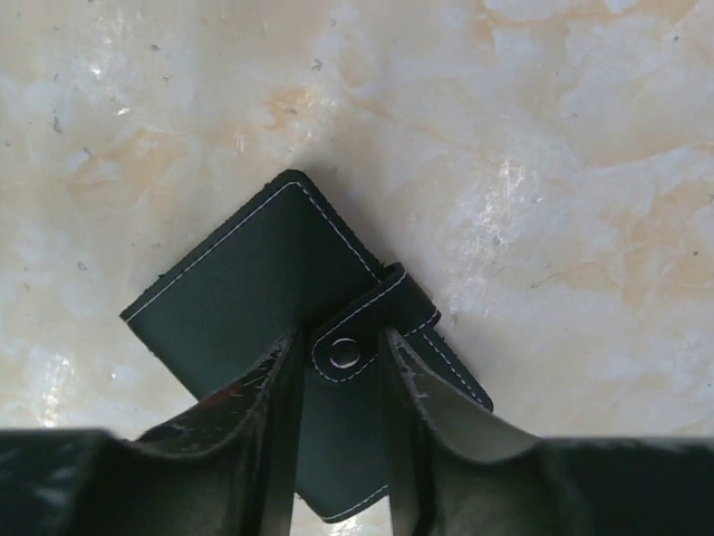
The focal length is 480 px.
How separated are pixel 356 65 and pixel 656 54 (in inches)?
3.34

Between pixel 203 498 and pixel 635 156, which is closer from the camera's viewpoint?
pixel 203 498

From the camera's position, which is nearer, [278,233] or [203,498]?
[203,498]

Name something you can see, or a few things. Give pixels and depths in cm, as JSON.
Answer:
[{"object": "black card holder", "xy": [239, 280], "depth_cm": 14.8}]

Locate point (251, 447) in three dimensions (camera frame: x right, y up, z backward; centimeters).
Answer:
(-1.5, -2.5, -6.6)

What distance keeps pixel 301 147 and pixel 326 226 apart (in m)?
0.026

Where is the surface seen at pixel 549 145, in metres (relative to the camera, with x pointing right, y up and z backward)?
(0.058, 0.037, -0.145)

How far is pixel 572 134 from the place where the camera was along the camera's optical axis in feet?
0.471

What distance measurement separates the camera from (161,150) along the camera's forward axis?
15.0 centimetres

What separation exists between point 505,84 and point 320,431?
122 millimetres

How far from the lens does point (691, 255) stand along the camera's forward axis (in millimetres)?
154

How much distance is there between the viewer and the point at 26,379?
179mm

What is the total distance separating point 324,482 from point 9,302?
0.421 feet

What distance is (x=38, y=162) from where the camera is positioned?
15.2 cm

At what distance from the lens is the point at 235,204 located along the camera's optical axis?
0.154m

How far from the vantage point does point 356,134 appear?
146mm

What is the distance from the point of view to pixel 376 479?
165 mm
